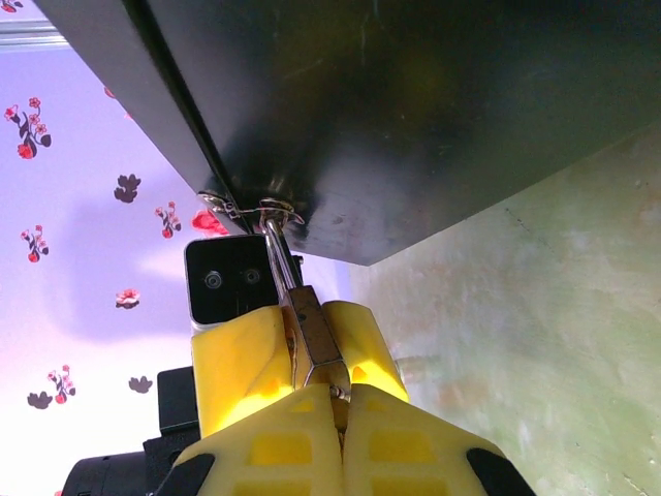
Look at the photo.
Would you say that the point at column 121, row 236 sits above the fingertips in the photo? yes
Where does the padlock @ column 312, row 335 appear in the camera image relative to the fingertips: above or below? above
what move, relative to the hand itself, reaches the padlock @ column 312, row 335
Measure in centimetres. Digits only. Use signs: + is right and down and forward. [-0.7, -1.4, 0.8]
